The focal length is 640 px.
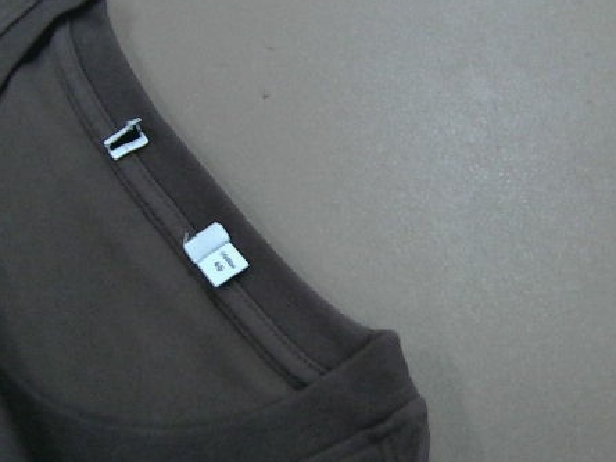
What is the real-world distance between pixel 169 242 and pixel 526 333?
0.365 ft

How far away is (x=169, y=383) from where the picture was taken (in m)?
0.18

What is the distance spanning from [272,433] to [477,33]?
15.4 cm

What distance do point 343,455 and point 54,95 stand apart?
0.16 m

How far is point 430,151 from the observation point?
20.9 centimetres

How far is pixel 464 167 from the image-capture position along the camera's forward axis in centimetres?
20.6

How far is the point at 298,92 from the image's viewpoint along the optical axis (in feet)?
0.74

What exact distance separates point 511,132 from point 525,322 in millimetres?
66

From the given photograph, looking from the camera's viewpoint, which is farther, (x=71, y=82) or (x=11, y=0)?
(x=11, y=0)

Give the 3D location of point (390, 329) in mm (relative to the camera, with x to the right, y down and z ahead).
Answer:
(24, 28, 183)

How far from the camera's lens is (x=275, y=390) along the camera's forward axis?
7.03 inches

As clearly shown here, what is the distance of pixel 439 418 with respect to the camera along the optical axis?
0.17 m

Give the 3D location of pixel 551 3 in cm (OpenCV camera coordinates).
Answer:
(8.8, -8.2, 23.2)

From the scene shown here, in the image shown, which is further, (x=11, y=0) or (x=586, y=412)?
(x=11, y=0)

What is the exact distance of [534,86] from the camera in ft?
0.71

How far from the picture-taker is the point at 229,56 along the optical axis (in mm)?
236

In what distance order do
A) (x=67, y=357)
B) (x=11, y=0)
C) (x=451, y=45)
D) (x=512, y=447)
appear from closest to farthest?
(x=512, y=447) < (x=67, y=357) < (x=451, y=45) < (x=11, y=0)

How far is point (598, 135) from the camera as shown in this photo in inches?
8.10

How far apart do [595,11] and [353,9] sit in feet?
0.29

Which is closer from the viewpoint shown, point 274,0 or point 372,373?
point 372,373

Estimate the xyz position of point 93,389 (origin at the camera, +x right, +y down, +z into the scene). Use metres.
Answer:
(-0.061, 0.045, 0.185)

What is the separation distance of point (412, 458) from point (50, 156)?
154 mm

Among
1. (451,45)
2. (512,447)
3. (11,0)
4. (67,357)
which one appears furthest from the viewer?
(11,0)
